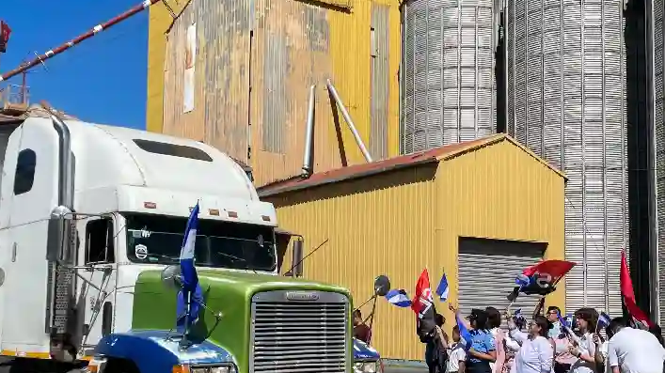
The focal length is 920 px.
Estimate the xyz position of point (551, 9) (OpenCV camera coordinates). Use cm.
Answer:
(822, -662, 3473)

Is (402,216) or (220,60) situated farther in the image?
(220,60)

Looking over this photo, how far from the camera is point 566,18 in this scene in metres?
34.3

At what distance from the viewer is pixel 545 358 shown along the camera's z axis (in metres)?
12.0

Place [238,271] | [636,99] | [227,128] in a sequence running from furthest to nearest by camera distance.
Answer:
[227,128], [636,99], [238,271]

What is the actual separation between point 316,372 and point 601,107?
2642 cm

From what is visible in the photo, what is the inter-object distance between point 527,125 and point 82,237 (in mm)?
26417

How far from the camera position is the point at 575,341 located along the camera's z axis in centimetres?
1239

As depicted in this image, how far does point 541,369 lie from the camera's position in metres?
12.0

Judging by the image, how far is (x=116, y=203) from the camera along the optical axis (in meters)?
10.6

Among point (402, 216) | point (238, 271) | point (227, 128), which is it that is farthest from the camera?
point (227, 128)

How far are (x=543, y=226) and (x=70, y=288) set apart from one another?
2162 centimetres

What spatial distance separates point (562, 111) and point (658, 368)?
2552cm

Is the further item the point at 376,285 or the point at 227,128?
the point at 227,128

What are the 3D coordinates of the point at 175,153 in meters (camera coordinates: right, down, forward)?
(-2.02, -0.42, 11.89)

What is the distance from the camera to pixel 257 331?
917 cm

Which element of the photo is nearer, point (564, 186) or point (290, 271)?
point (290, 271)

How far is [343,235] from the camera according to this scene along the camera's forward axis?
31173mm

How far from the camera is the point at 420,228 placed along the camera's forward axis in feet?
91.8

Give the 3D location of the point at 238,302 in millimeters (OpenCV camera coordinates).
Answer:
(-943, 1161, 9174)

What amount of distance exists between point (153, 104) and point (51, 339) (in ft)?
162

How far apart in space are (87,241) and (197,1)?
33.9 metres

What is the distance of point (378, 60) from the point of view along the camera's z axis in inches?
1823
